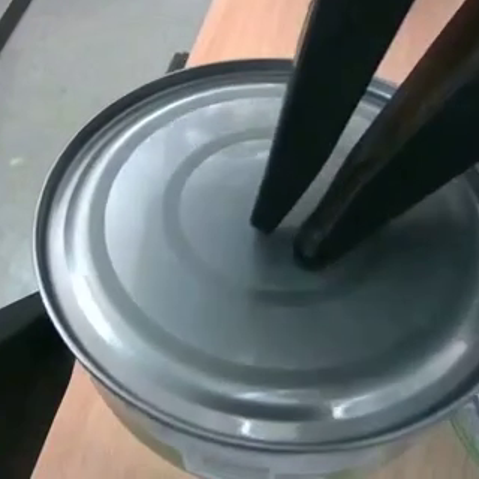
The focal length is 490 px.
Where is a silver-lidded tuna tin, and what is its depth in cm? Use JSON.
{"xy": [273, 367], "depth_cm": 7.2}
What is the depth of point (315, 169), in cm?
6.6
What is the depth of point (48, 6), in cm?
160.5
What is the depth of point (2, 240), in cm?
129.5
